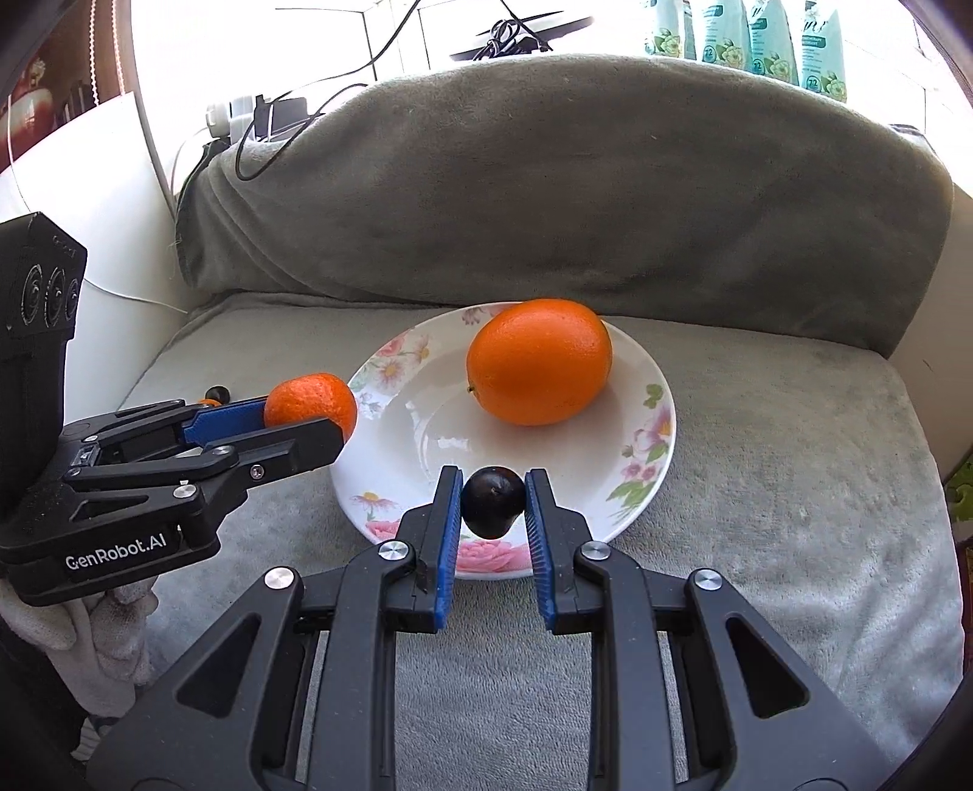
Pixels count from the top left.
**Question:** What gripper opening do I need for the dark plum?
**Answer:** 1.9cm

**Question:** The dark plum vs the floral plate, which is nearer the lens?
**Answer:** the dark plum

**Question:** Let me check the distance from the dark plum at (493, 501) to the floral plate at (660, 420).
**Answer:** 10.0cm

